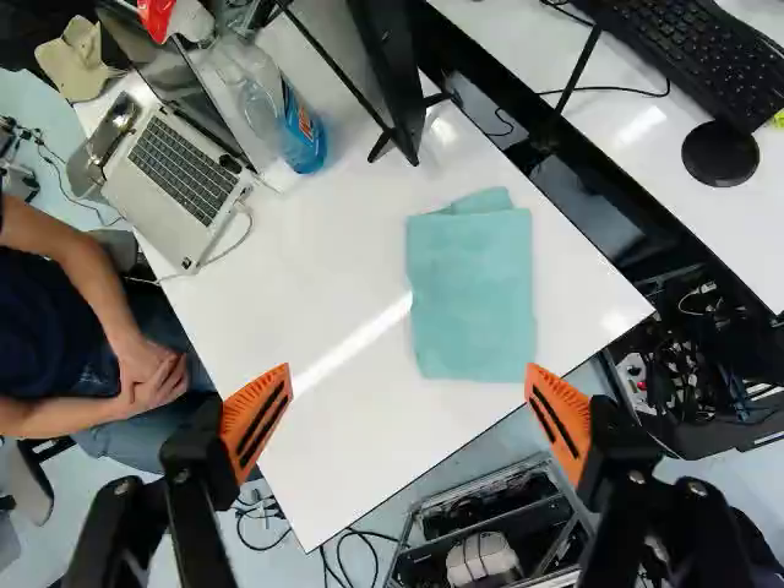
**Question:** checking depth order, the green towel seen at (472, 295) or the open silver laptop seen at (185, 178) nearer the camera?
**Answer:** The green towel

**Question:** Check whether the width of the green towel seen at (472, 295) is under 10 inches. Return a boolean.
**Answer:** True

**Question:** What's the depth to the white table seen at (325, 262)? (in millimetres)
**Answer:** ~482 millimetres

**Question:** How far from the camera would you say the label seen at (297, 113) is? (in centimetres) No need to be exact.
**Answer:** ~42 centimetres

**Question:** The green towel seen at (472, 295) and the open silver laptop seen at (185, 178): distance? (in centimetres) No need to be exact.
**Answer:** ~57 centimetres

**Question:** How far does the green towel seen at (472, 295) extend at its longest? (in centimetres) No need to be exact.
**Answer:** ~26 centimetres

